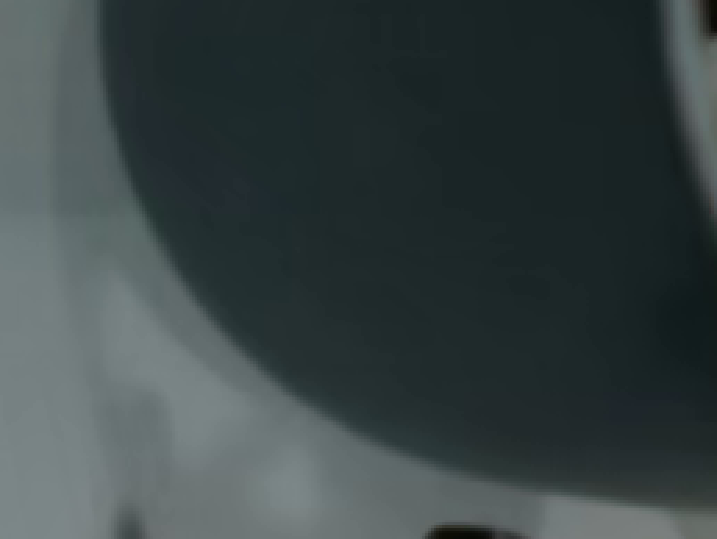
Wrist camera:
Depth of the point at 245,412 from the viewer? A rough figure will do.
I'd say 0.20 metres.
Depth of the point at 73,256 from the viewer? A rough figure will do.
I'd say 0.18 metres.
Depth of the point at 79,284 from the viewer? A rough figure will do.
I'd say 0.19 metres.
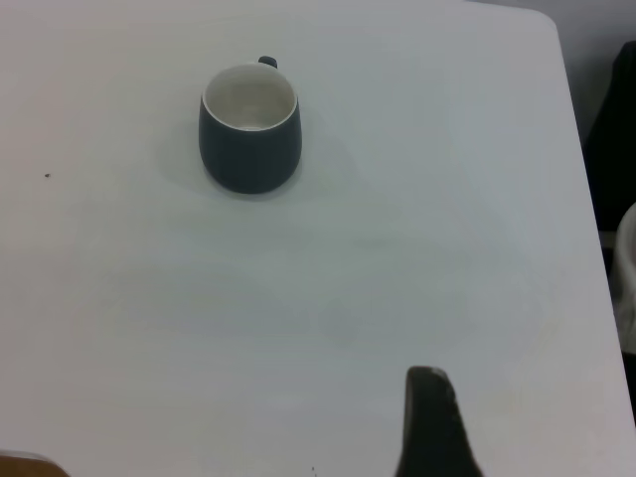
Depth of the point at 524,202 from the viewer? A rough figure will do.
I'd say 0.58 metres.
Depth of the point at 51,59 from the viewer? A rough figure will do.
I'd say 0.63 metres.
Depth of the point at 467,256 from the viewer? A rough figure will do.
I'd say 0.55 metres.
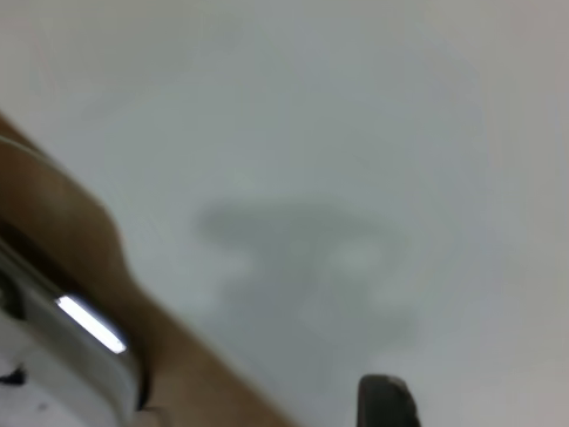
Depth of the point at 19,208 from the viewer? A rough figure will do.
I'd say 0.49 metres.
Depth of the point at 7,28 from the viewer? A rough figure will do.
I'd say 0.48 metres.
Depth of the point at 19,160 from the viewer? A rough figure will do.
I'd say 0.49 metres.
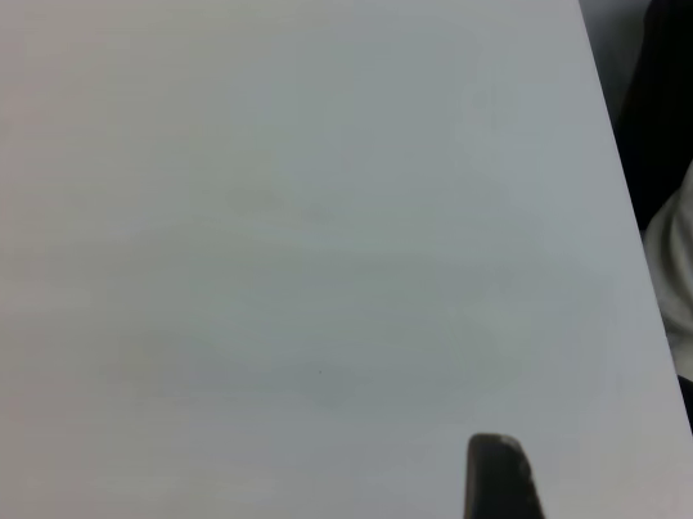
Depth of the point at 364,334 from the viewer? A rough figure will do.
I'd say 0.52 metres.
Depth of the point at 260,258 from the viewer? A rough figure will do.
I'd say 0.54 metres.
Depth of the point at 491,95 from the viewer? A rough figure will do.
I'd say 0.64 metres.
